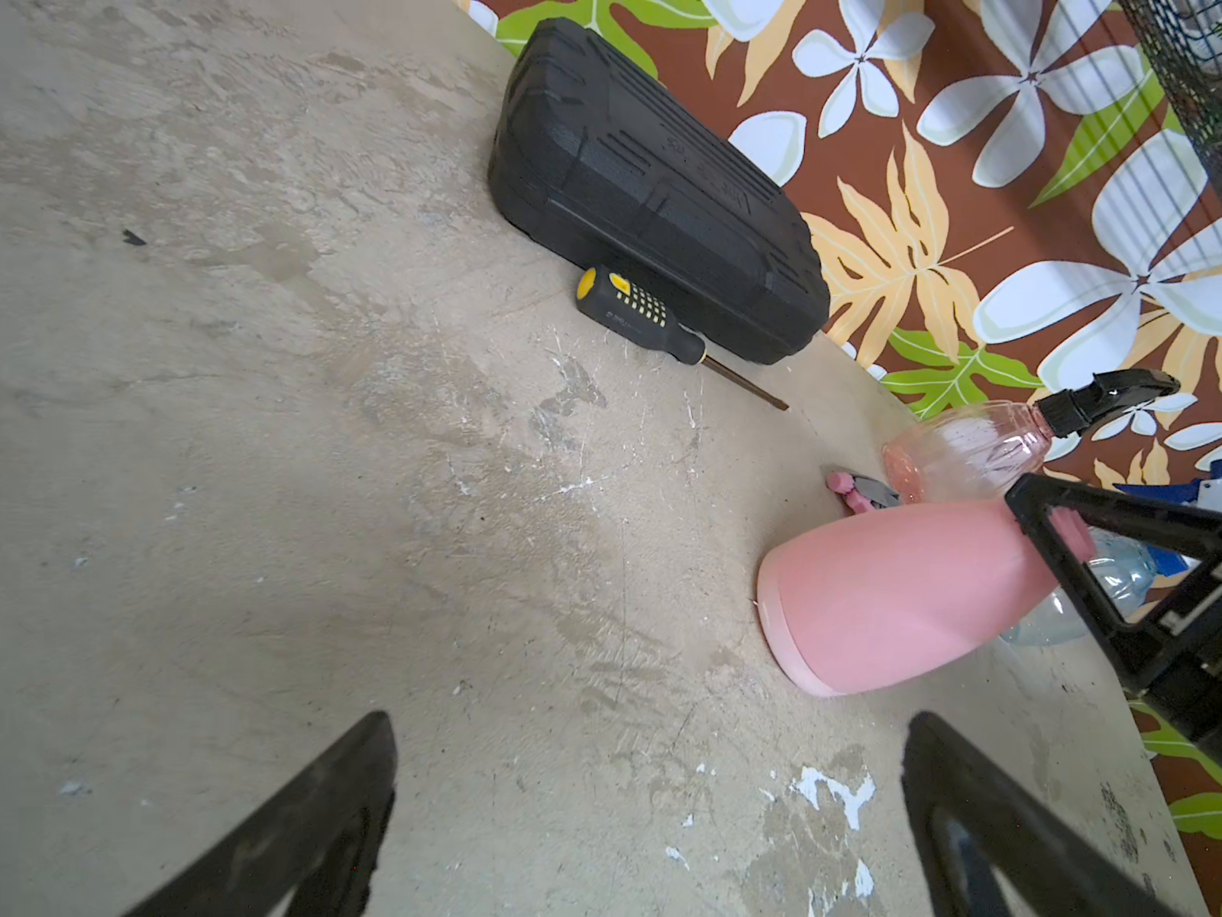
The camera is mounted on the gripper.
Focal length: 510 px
* **the opaque pink cone-shaped bottle seen at [891, 590] maximum length:** 12.6 cm.
* **the black case depth value:** 27.6 cm.
* **viewer distance to the opaque pink cone-shaped bottle seen at [891, 590]:** 23.7 cm.
